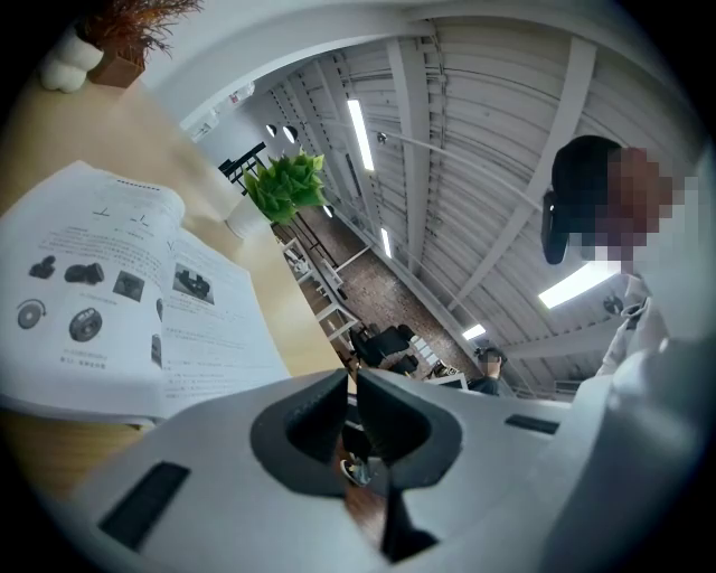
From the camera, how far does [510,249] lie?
6.579 ft

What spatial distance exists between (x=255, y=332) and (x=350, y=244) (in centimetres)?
490.2

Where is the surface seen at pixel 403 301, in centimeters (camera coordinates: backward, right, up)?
(-466.3, 128.9, -44.2)

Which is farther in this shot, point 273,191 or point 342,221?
point 342,221

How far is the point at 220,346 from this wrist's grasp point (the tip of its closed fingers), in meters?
0.164

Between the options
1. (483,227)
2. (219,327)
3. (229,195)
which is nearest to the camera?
(219,327)

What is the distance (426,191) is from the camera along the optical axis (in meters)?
2.697

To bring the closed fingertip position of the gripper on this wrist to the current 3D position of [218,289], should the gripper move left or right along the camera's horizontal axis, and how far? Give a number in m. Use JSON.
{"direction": "left", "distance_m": 0.209}

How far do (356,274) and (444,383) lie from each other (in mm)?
4692

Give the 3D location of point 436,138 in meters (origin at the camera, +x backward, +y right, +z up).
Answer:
(-1.742, 1.082, 2.027)

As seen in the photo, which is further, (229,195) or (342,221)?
(342,221)

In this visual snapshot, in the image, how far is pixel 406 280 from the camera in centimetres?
476.3

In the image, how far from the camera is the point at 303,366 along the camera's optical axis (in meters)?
0.296

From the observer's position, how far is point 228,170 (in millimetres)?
3139

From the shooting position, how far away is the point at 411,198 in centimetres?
281.6

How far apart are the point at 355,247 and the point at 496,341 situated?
4.583 metres

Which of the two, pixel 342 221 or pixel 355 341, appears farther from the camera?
pixel 342 221

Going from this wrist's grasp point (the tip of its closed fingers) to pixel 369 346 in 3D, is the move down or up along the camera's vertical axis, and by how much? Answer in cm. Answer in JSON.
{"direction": "down", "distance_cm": 91.4}

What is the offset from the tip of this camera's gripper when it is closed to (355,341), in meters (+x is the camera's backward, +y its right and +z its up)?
(-2.511, -0.049, -0.844)

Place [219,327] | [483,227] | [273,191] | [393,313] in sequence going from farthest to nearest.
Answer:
[393,313]
[483,227]
[273,191]
[219,327]

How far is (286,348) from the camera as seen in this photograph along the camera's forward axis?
28.7cm

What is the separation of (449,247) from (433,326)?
2.334 meters

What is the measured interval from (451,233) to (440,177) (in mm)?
1064

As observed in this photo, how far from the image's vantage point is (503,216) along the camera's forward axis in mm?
1697

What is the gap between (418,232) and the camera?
139.37 inches

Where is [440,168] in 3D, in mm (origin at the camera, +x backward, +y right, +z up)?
(-2116, 1256, 1797)

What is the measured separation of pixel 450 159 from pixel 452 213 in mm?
937
